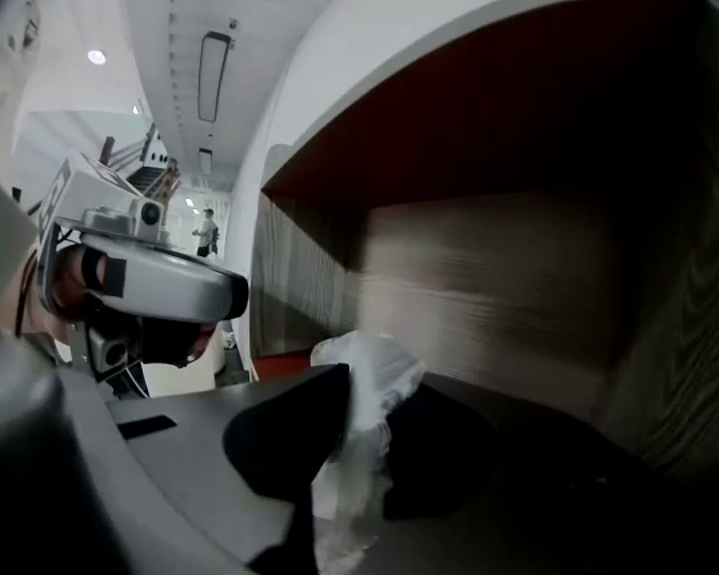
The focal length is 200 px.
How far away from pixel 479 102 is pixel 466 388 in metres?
0.203

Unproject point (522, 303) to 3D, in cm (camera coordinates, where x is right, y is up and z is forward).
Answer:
(12.2, -1.5, 12.5)

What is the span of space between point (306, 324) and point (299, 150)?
216 mm

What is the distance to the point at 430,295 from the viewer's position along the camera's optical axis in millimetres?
190

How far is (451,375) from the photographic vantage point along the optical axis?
0.560ft

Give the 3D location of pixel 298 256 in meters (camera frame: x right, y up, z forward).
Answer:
(-0.078, 0.038, 0.247)

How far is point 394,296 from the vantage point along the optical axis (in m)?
0.226

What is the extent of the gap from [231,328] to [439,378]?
2.220 metres

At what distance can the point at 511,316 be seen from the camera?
13.1 centimetres

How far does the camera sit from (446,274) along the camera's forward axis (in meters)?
0.175

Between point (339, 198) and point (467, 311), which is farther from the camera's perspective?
point (339, 198)

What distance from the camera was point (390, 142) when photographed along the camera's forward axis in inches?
3.74

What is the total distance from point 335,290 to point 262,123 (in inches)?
75.77

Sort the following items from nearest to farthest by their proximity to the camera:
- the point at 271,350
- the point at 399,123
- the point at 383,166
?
the point at 399,123
the point at 383,166
the point at 271,350

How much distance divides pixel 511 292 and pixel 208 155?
3.554 meters

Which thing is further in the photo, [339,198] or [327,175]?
[339,198]

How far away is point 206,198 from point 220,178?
0.693 m

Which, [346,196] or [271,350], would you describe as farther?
[271,350]

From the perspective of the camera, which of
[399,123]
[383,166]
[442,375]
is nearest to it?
[399,123]

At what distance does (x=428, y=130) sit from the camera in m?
0.079

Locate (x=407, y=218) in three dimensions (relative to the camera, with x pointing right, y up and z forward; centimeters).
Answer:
(5.3, 7.6, 20.8)

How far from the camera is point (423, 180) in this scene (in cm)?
14.5

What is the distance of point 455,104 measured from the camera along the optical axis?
57 mm
